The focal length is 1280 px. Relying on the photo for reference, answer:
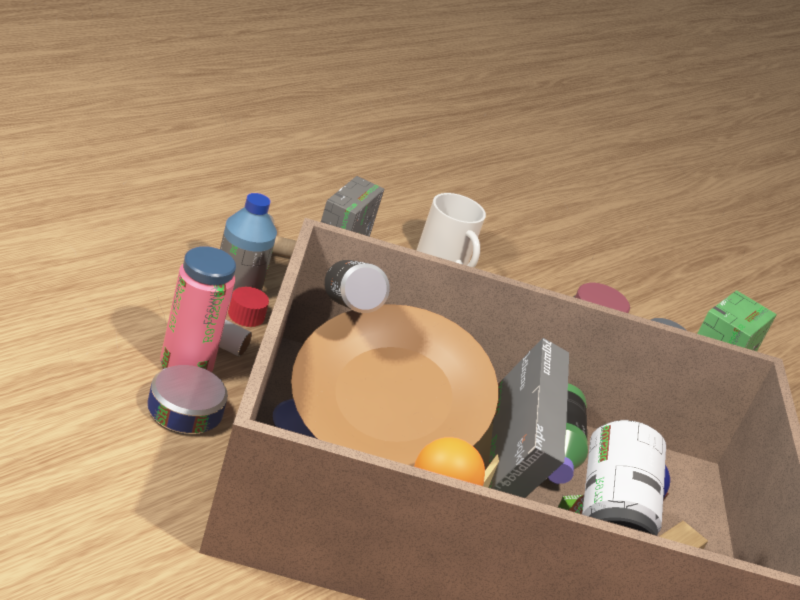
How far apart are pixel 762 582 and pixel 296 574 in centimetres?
44.9

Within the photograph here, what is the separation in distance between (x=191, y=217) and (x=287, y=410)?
1.372 feet

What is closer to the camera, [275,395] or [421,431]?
[421,431]

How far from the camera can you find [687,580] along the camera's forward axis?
1.217m

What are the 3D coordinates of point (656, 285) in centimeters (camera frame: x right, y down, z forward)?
(39.6, -2.2, 197.1)

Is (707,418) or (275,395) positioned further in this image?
(707,418)

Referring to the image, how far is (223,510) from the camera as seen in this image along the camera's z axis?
123.0 centimetres

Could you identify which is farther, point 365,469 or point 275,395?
point 275,395

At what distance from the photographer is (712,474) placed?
1.602 m

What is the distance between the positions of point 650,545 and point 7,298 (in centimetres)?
79.8

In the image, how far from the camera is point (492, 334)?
1.555 m

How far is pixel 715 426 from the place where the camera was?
1.594 meters

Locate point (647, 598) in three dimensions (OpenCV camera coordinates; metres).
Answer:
(0.239, 0.288, 1.235)

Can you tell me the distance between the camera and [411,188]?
2.010 meters

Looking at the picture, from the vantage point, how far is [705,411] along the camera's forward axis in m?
1.583

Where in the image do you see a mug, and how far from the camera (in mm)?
[453,229], 1784 mm

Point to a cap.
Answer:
(248, 306)

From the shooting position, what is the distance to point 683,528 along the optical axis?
4.767ft

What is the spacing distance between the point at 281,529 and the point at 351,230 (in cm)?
43.2
